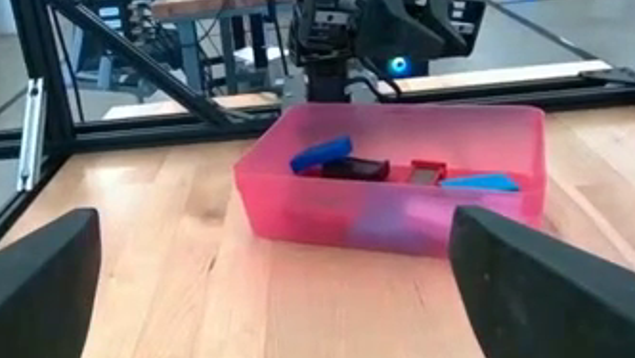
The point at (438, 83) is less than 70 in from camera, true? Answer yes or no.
Yes.

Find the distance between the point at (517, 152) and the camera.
64.9 cm or so.

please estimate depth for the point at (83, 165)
Looks like 75.1 cm.

